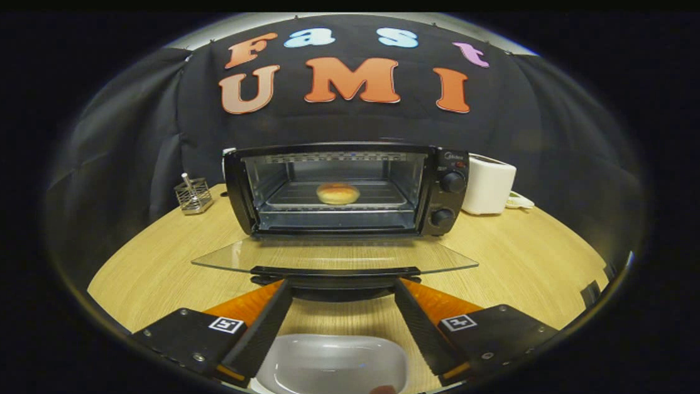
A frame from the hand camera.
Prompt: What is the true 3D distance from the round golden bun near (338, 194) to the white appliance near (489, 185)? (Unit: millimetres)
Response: ~342 millimetres

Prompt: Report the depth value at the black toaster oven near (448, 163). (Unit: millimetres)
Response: 250 millimetres or so.

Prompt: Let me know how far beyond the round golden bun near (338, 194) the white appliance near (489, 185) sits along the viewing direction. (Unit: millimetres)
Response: That's about 54 millimetres.

